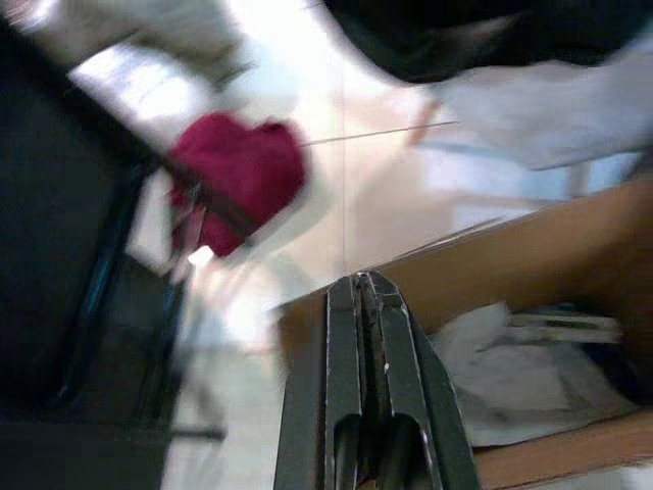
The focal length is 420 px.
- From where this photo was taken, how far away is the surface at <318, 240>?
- About 35.3 in
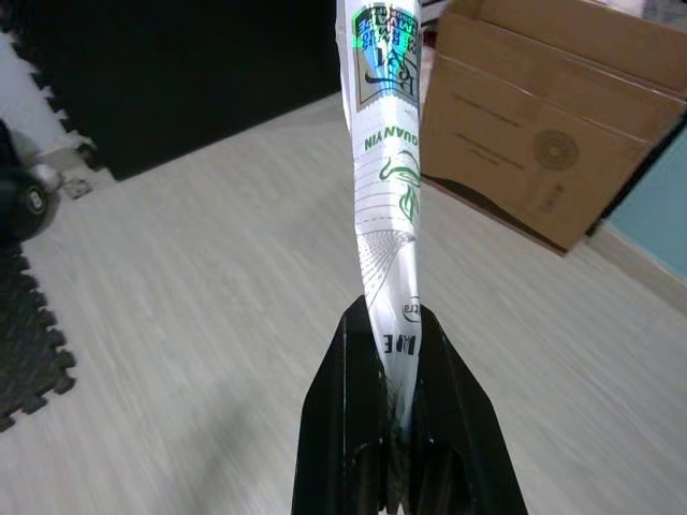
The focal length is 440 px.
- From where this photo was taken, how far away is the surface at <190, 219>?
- About 40.0 in
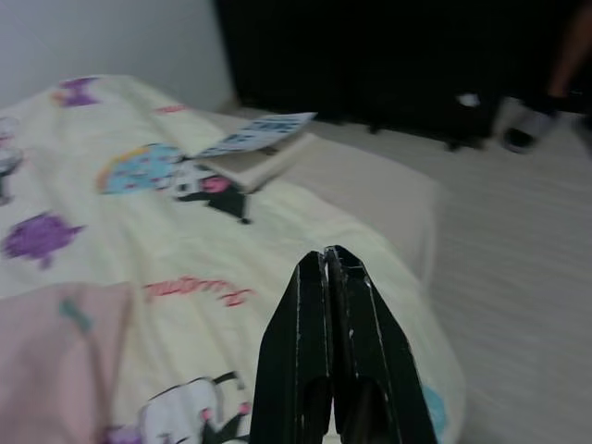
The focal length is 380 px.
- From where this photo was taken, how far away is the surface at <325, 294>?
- About 3.3 in
